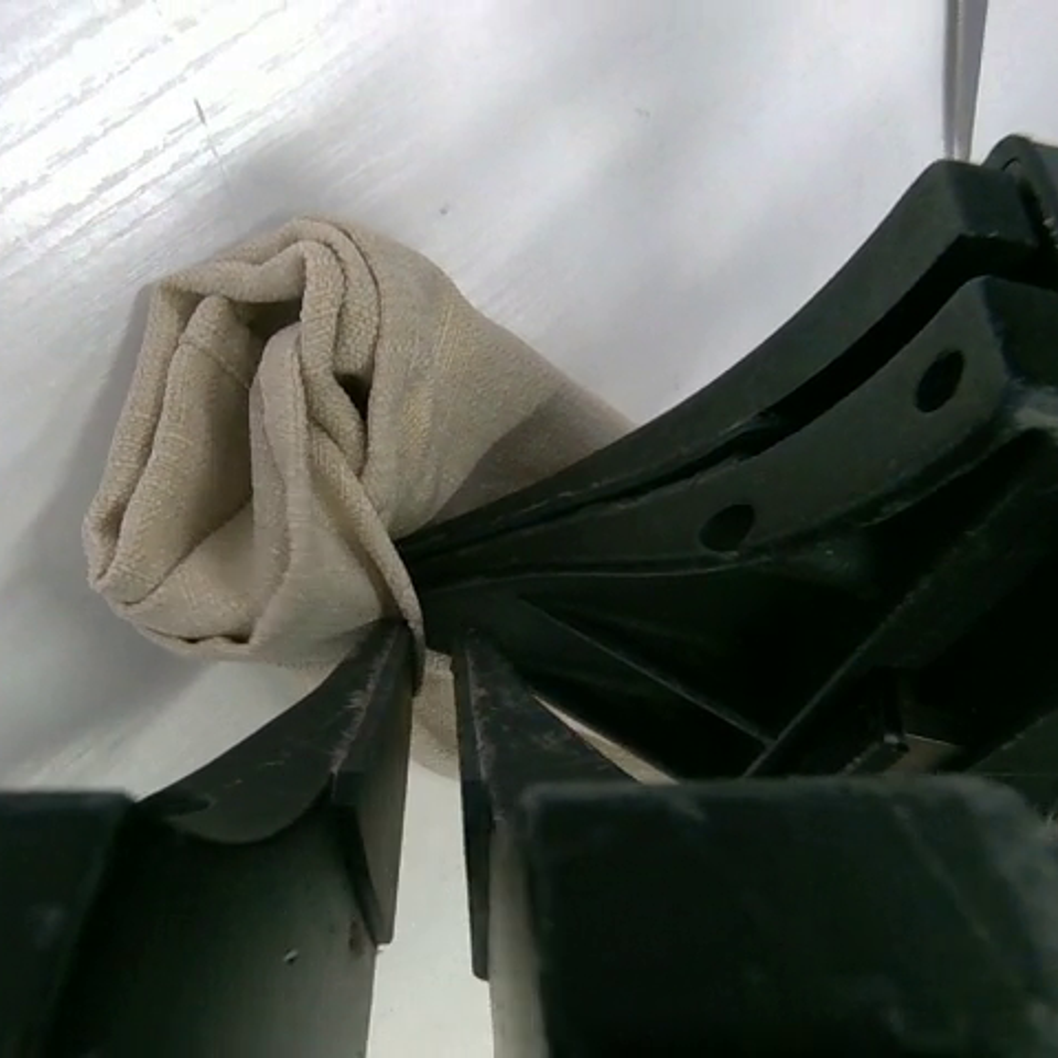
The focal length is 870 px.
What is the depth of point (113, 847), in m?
0.037
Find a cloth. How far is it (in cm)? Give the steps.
Pixel: (325, 402)
Opposite edges: (159, 640), (451, 284)
Size in the image = √((451 - 159)² + (640 - 284)²) = 460 px
Real size ≈ 7.9 cm
Distance from the camera = focal length · real size / size in the image = 870 · 7.9 / 460 = 14.9 cm
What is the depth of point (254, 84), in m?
0.148
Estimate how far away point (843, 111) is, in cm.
24.5
